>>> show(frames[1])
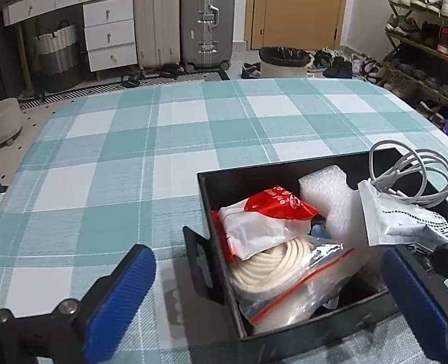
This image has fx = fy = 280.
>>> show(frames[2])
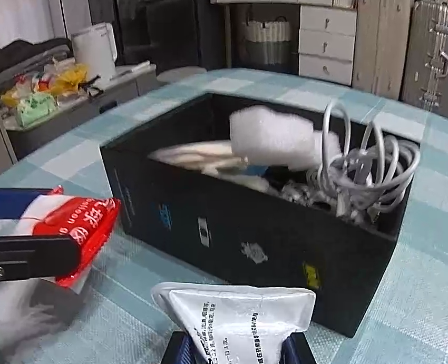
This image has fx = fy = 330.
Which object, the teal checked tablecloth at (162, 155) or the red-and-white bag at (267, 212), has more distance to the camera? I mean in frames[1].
The teal checked tablecloth
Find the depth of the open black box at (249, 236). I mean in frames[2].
About 16 centimeters
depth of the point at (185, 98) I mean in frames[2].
About 49 centimeters
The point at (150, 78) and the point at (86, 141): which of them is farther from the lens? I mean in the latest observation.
The point at (150, 78)
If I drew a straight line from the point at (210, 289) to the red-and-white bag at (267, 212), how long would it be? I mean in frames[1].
About 6 centimeters
